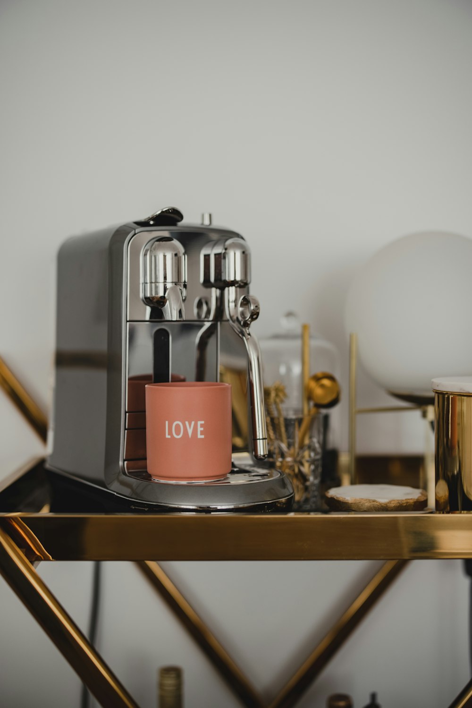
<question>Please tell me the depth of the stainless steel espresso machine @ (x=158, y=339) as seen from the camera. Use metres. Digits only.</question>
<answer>1.076</answer>
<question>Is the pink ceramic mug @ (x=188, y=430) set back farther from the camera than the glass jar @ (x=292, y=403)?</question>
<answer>nope</answer>
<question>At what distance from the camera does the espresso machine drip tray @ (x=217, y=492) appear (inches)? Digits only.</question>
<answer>39.3</answer>
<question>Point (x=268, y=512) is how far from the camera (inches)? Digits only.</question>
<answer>39.9</answer>
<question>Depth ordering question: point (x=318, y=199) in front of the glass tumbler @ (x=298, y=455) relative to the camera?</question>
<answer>nope</answer>
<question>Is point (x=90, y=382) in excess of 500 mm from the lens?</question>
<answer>yep</answer>
